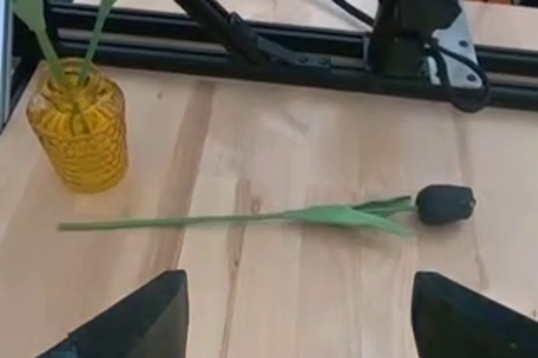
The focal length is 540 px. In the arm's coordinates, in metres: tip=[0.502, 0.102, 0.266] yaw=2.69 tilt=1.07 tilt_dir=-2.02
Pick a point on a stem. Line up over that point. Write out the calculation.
Stem: at (177, 221)
Going straight down, the gripper lands: below the image
Offset right in the image ≈ -0.074 m
Offset up in the image ≈ 0.215 m
Image right, in the arm's axes = (cos(yaw), sin(yaw)) = (cos(2.69), sin(2.69)) = (-0.900, 0.436)
Image up, in the arm's axes = (-sin(yaw), cos(yaw)) = (-0.436, -0.900)
Move = offset right × image right + offset up × image up = -0.074 × (-0.900, 0.436) + 0.215 × (-0.436, -0.900) = (-0.027, -0.226) m
New position = tip + move = (0.502, 0.102) + (-0.027, -0.226) = (0.475, -0.124) m
Length of the move = √((-0.027)² + (-0.226)²) = 0.228 m
Lined up before the move (within 0.02 m)? 0.228 ≥ 0.02, so no
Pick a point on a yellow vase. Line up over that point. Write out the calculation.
Yellow vase: at (74, 119)
Going straight down, the gripper lands: below the image
Offset right in the image ≈ -0.146 m
Offset up in the image ≈ 0.249 m
Image right, in the arm's axes = (cos(yaw), sin(yaw)) = (cos(2.69), sin(2.69)) = (-0.900, 0.436)
Image up, in the arm's axes = (-sin(yaw), cos(yaw)) = (-0.436, -0.900)
Move = offset right × image right + offset up × image up = -0.146 × (-0.900, 0.436) + 0.249 × (-0.436, -0.900) = (0.023, -0.288) m
New position = tip + move = (0.502, 0.102) + (0.023, -0.288) = (0.525, -0.186) m
Length of the move = √(0.023² + (-0.288)²) = 0.289 m
Lined up before the move (within 0.02 m)? 0.289 ≥ 0.02, so no
